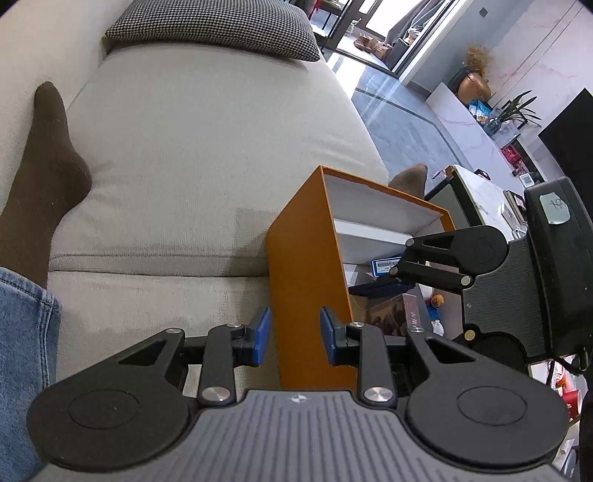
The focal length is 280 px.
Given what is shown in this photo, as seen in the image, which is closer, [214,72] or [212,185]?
[212,185]

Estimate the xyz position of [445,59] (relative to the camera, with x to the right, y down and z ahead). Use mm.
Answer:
(1444, -1892, 1951)

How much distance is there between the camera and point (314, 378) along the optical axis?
0.182 metres

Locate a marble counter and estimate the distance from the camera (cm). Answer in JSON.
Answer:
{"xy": [478, 148], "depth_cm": 186.2}

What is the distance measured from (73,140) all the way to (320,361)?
1.298ft

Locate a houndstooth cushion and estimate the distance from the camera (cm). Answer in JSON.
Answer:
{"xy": [215, 27], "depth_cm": 42.3}

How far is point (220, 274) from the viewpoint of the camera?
0.265 m

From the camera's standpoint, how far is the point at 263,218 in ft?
1.029

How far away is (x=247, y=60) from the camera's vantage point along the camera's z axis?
0.488 meters

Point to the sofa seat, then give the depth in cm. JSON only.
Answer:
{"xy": [208, 156], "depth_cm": 32.4}

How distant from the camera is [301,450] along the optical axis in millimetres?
43

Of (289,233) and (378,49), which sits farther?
(378,49)

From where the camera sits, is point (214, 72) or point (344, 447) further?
point (214, 72)

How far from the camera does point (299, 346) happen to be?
0.684 ft

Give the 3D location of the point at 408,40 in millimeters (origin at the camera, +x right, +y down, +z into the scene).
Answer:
(1225, -2347, 2246)

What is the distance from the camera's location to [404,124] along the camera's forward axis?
1788 millimetres

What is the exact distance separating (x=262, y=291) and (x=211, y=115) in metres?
0.275

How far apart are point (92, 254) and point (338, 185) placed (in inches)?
9.59

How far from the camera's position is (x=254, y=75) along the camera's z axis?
46.7 centimetres
